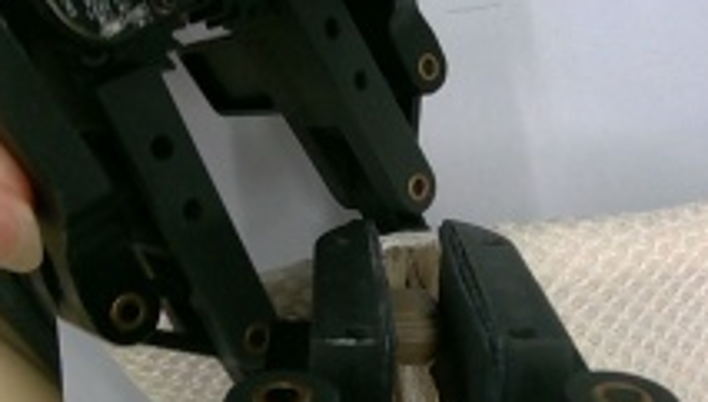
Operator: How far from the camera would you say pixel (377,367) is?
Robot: 88 mm.
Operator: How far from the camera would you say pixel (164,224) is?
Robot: 93 mm.
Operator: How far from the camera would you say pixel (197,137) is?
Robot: 191 mm.
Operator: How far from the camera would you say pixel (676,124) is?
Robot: 186 mm.
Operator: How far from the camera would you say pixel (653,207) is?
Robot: 181 mm.
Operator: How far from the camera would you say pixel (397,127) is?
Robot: 132 mm.
